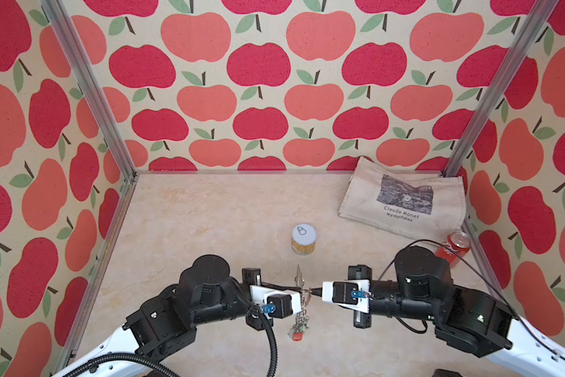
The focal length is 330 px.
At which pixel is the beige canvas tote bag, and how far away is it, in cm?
(424, 208), 102.1 cm
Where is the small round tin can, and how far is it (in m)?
(304, 237), 0.994 m
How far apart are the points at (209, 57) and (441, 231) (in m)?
0.87
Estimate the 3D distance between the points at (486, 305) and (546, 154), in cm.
59.0
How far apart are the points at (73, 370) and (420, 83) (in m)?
1.09
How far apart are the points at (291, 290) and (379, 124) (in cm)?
80.1
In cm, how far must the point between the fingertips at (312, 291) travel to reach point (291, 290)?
9.8
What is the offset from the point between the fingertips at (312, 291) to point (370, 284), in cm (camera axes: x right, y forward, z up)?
8.7, -6.6, 2.8
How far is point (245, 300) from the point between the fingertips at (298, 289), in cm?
11.9
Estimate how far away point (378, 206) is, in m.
1.05
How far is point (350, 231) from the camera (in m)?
1.08
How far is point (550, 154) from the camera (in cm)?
81.1
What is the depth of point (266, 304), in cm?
50.7
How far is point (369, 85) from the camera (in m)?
1.03
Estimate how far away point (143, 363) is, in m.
0.45
